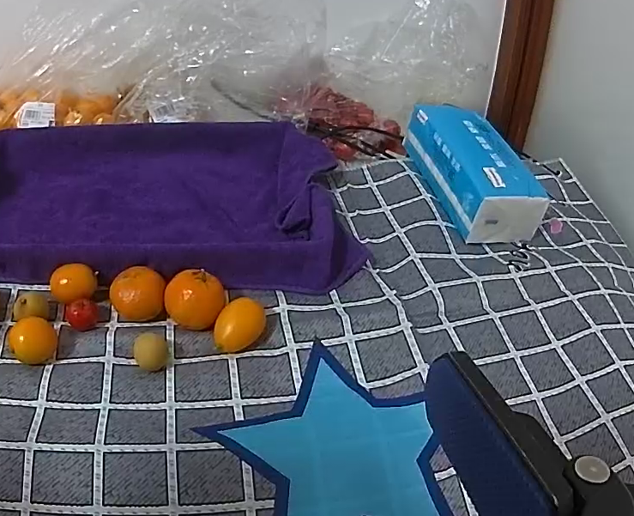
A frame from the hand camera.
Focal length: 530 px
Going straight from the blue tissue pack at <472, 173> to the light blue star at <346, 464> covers 0.280m.
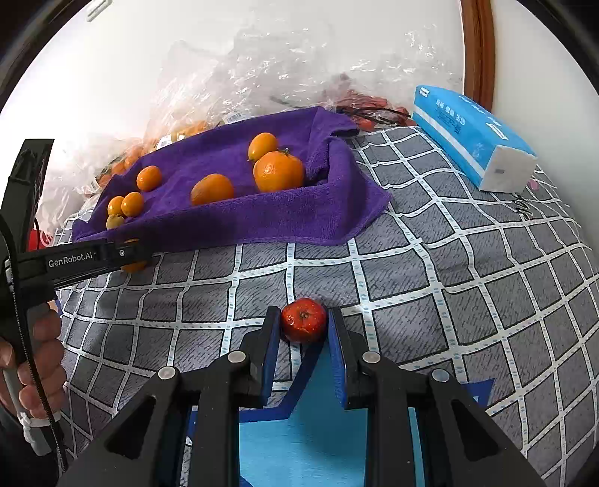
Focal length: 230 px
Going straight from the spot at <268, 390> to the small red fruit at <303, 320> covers 0.044m.
